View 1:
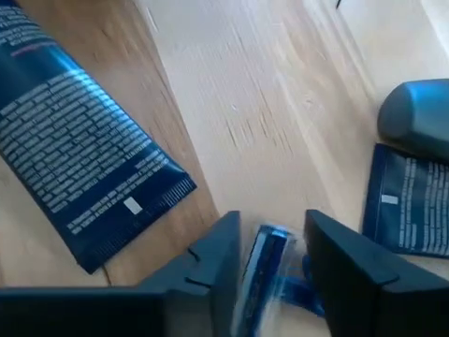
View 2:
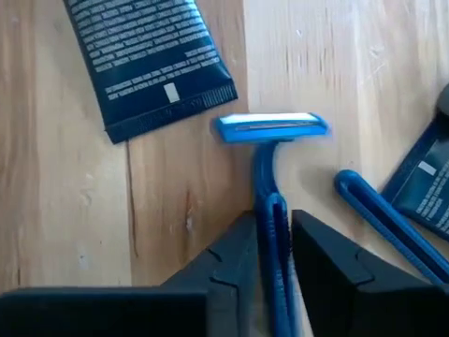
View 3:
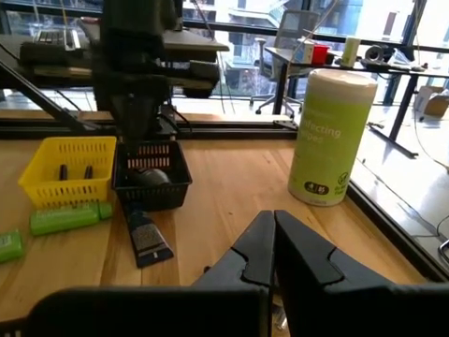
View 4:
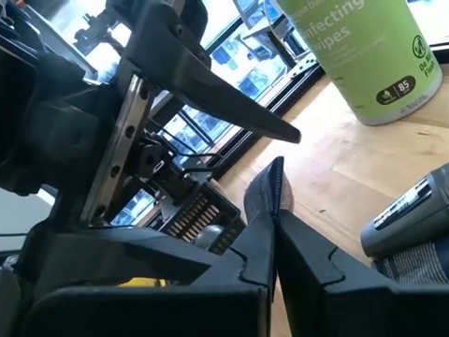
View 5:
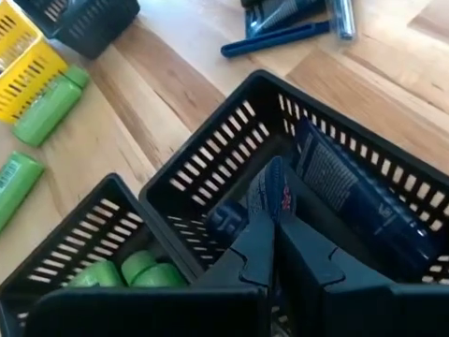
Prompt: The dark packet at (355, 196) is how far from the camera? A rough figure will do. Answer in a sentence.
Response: The camera is separated from the dark packet at (355, 196) by 6 inches.

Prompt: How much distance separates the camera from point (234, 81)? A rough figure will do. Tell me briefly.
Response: In camera coordinates, point (234, 81) has a depth of 11 inches.

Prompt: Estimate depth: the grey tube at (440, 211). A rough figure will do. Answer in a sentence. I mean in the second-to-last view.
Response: From where the picture was taken, the grey tube at (440, 211) is about 7 inches away.

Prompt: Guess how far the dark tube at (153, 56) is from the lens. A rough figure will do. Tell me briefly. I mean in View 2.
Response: The dark tube at (153, 56) sits 4 inches from the camera.

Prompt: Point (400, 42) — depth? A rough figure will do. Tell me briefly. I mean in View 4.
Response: In camera coordinates, point (400, 42) has a depth of 11 inches.

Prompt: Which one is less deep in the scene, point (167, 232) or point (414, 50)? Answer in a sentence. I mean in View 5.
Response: Of point (167, 232) and point (414, 50), the lower depth value goes to point (167, 232).

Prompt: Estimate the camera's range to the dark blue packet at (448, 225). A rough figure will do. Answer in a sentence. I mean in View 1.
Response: The dark blue packet at (448, 225) lies at roughly 4 inches from the camera.

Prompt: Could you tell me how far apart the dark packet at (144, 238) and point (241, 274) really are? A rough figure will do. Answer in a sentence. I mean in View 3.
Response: Measured in 3D, the distance from the dark packet at (144, 238) to point (241, 274) is 14 inches.

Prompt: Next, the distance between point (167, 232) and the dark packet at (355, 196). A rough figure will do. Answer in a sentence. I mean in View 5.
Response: A straight line from point (167, 232) to the dark packet at (355, 196) would be 4 inches long.

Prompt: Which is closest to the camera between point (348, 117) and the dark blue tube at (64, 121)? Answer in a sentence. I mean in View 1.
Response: Comparing point (348, 117) and the dark blue tube at (64, 121), the smaller distance from the camera belongs to the dark blue tube at (64, 121).

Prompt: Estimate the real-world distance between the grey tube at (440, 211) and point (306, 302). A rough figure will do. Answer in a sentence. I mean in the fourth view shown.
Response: The estimated distance from point (306, 302) to the grey tube at (440, 211) is 7 inches.

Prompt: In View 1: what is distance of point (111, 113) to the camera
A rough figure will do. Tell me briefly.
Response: Point (111, 113) has a depth from the camera of 4 inches.

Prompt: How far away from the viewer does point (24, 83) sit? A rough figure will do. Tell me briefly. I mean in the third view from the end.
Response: The camera sees point (24, 83) at a depth of 24 inches.

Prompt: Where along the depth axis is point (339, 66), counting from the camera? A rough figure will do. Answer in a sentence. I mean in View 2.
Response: Judging by eye, point (339, 66) is 4 inches from the camera.

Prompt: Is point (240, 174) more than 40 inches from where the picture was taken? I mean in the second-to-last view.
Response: No

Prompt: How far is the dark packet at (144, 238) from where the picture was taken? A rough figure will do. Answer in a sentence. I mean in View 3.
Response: The dark packet at (144, 238) is at a depth of 16 inches.

